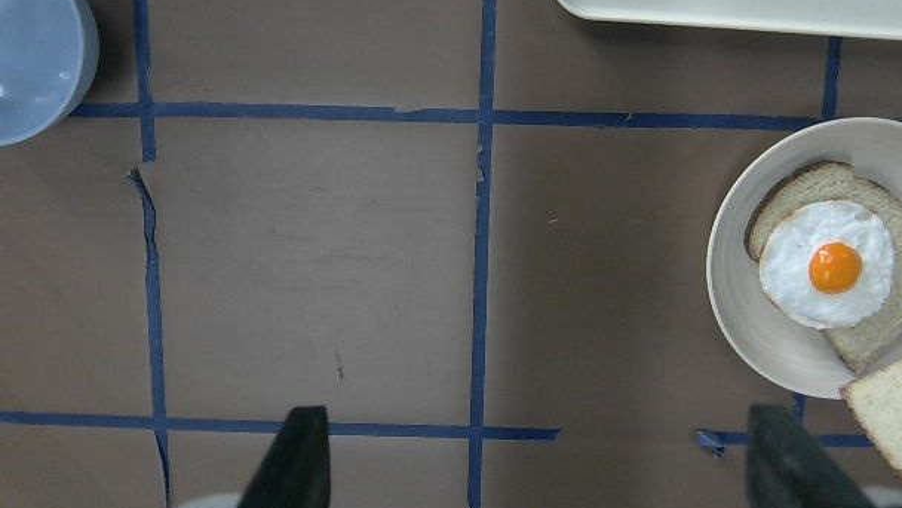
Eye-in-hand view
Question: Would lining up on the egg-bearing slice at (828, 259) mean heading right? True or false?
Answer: true

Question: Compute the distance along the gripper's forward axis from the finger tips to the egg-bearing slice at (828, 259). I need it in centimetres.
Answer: 30.5 cm

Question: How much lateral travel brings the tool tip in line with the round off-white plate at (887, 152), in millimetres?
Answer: right by 267 mm

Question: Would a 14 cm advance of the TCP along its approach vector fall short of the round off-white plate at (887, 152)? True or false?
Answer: true

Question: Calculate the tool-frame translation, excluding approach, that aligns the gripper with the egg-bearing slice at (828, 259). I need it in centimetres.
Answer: right by 22.2 cm, down by 3.3 cm

